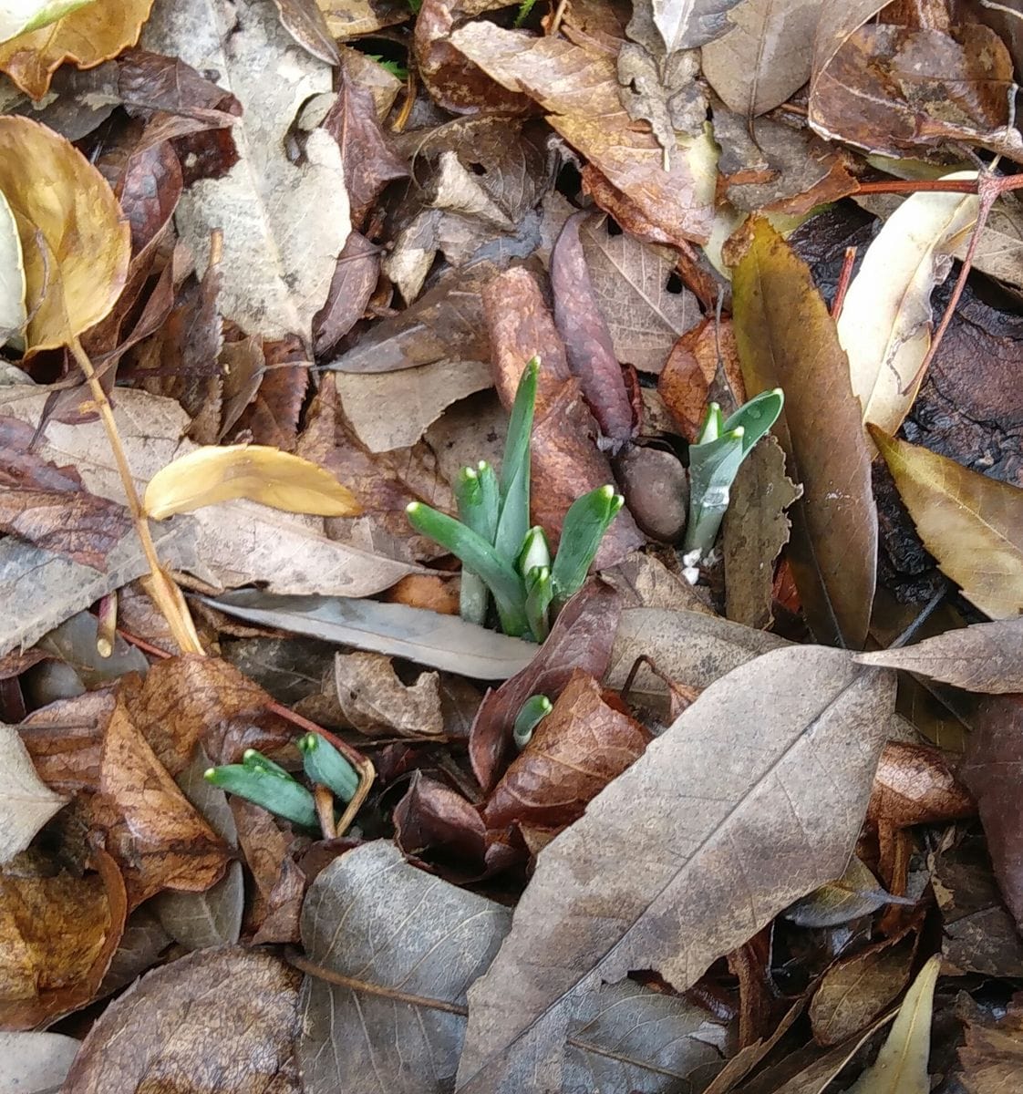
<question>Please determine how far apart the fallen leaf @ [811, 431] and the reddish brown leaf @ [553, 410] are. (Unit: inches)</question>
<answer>roughly 1.9 in</answer>
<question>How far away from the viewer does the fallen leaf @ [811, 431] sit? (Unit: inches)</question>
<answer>roughly 10.7 in</answer>
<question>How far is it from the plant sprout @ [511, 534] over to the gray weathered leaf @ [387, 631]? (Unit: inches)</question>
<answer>roughly 1.2 in</answer>
